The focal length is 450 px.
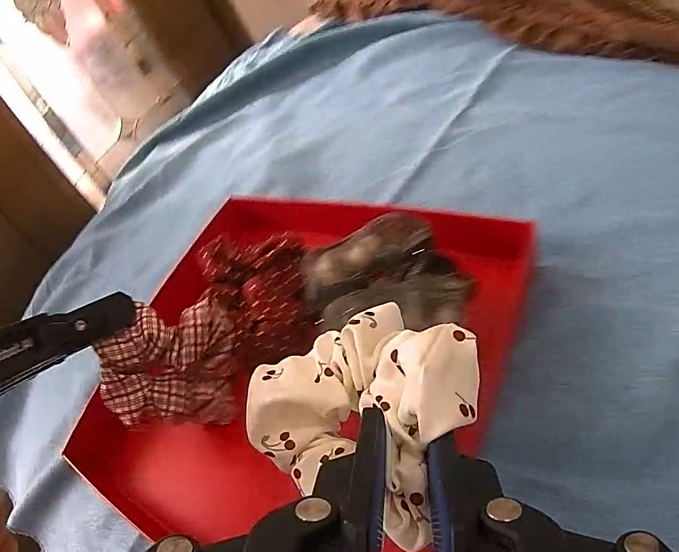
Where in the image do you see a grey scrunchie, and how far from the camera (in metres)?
(385, 253), 0.236 metres

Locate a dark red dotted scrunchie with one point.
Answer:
(254, 267)

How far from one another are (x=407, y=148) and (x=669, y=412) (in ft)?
0.934

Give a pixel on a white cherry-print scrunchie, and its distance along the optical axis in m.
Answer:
(363,376), 0.138 m

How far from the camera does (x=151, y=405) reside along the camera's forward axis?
0.230m

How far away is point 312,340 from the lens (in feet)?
0.831

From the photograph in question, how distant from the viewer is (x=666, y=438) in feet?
0.500

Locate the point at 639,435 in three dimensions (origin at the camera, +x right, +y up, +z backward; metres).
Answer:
(0.134, -0.072, -0.160)

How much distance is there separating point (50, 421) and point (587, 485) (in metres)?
0.418

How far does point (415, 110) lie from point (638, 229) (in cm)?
24.4

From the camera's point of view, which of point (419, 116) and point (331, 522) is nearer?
point (331, 522)

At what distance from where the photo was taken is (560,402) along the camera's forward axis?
18.9 centimetres

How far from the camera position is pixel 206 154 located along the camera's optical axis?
0.519 meters

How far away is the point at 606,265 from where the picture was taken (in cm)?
22.3

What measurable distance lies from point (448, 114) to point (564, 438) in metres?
0.300

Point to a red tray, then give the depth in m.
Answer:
(173, 457), 0.250 m

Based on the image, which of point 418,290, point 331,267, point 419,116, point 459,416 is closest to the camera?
point 459,416

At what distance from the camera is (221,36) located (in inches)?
39.97

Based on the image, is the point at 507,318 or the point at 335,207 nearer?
the point at 507,318

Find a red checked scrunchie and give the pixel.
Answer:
(173,362)

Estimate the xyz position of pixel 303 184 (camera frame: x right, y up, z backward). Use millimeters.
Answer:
(-33, 79, -387)

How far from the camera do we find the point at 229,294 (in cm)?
27.7
